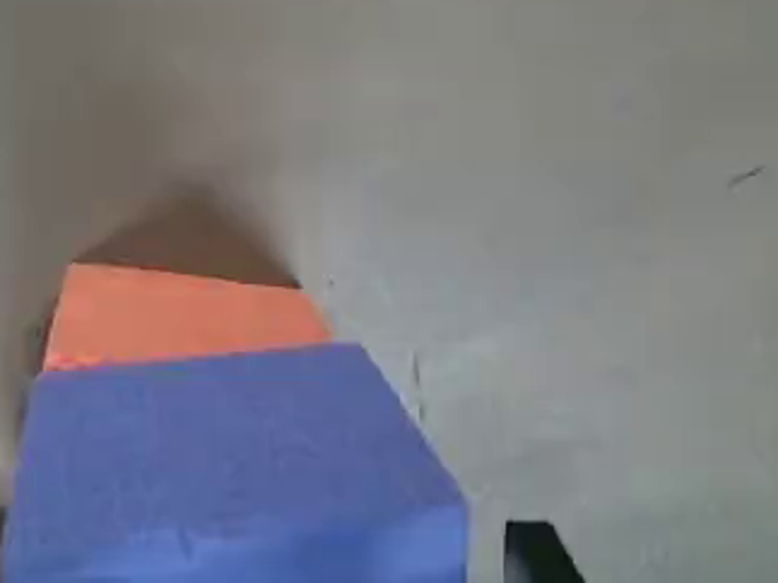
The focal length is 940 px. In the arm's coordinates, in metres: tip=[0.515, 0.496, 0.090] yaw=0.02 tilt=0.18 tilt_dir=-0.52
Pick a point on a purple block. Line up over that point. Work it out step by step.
Purple block: pixel (232, 552)
Going straight down, the gripper lands at: (236, 528)
Gap right in the image ≈ -0.004 m
Gap up in the image ≈ 0.021 m, after correcting for the viewing angle (in raw pixels, the point is below the landing spot)
Image right, in the arm's axes = (cos(yaw), sin(yaw)) = (cos(0.02), sin(0.02)) = (1.000, 0.020)
Image up, in the arm's axes = (-sin(yaw), cos(yaw)) = (-0.020, 1.000)
Move = gap right × image right + gap up × image up = -0.004 × (1.000, 0.020) + 0.021 × (-0.020, 1.000) = (-0.004, 0.021) m
Goal = tip + move = (0.515, 0.496) + (-0.004, 0.021) = (0.511, 0.517) m
Length of the move = √((-0.004)² + 0.021²) = 0.021 m
Lined up before moving (within 0.02 m)? 0.021 ≥ 0.02, so no
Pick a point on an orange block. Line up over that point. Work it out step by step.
Orange block: pixel (116, 316)
Going straight down, the gripper lands at: (236, 528)
Gap right in the image ≈ -0.020 m
Gap up in the image ≈ 0.021 m
Image right, in the arm's axes = (cos(yaw), sin(yaw)) = (cos(0.02), sin(0.02)) = (1.000, 0.020)
Image up, in the arm's axes = (-sin(yaw), cos(yaw)) = (-0.020, 1.000)
Move = gap right × image right + gap up × image up = -0.020 × (1.000, 0.020) + 0.021 × (-0.020, 1.000) = (-0.020, 0.021) m
Goal = tip + move = (0.515, 0.496) + (-0.020, 0.021) = (0.495, 0.517) m
Length of the move = √((-0.020)² + 0.021²) = 0.029 m
Lined up before moving (within 0.02 m)? 0.029 ≥ 0.02, so no
